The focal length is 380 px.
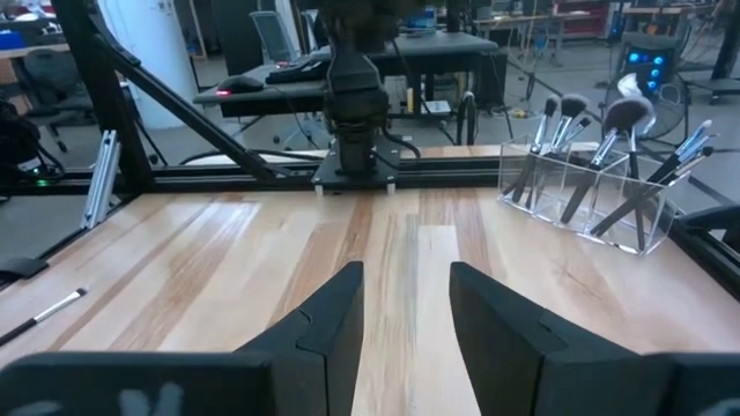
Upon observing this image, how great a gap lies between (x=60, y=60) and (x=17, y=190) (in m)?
3.006

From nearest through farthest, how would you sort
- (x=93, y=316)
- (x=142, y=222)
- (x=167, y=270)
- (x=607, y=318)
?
(x=607, y=318) → (x=93, y=316) → (x=167, y=270) → (x=142, y=222)

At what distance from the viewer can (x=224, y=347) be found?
1.023 feet

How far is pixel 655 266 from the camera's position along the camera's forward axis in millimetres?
361

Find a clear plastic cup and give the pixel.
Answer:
[584,193]

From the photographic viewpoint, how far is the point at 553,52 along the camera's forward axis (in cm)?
440.9

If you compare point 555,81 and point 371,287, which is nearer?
point 371,287

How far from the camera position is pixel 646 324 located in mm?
300

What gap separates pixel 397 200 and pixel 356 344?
437 mm

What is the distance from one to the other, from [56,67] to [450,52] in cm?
321.7

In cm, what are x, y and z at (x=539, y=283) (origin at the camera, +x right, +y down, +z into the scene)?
(15.9, 7.0, 35.2)

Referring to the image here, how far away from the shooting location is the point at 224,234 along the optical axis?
18.70 inches

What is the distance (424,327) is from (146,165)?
518 mm

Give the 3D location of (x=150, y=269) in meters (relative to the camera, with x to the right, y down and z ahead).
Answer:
(-0.246, 0.067, 0.417)

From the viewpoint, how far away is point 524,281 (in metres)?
0.357

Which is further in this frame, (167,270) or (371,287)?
(167,270)

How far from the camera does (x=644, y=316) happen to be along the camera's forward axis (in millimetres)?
308

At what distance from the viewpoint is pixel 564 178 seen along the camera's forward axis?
1.395 feet
